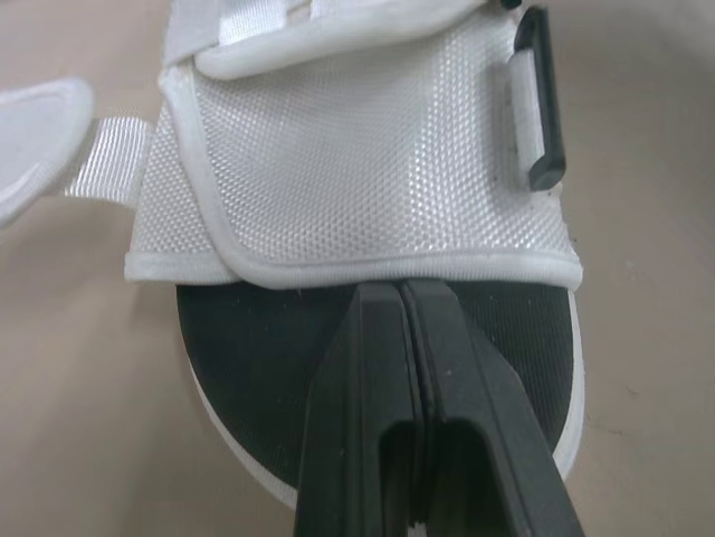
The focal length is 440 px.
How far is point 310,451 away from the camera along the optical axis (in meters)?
0.055

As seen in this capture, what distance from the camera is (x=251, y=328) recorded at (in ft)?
0.340

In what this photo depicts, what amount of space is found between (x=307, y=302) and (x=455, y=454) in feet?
0.175

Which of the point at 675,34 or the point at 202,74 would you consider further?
the point at 675,34

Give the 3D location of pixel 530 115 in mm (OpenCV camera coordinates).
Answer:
(35, -31, 90)

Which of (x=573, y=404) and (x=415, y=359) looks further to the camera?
(x=573, y=404)

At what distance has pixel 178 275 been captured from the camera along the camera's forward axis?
110 millimetres

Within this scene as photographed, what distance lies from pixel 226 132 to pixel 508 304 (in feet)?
0.288

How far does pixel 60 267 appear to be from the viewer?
13.3 cm

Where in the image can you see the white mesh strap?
(358, 168)

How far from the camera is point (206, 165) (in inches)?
4.57

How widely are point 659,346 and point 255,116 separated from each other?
11.8cm

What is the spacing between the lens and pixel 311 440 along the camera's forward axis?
0.057 meters

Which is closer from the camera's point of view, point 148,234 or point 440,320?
point 440,320

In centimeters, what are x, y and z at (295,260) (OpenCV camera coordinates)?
(-1.5, -0.2, 10.1)

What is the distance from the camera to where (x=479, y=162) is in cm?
9.9

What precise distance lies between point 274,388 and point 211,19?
9.9 cm

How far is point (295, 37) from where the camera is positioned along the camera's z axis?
0.107 m
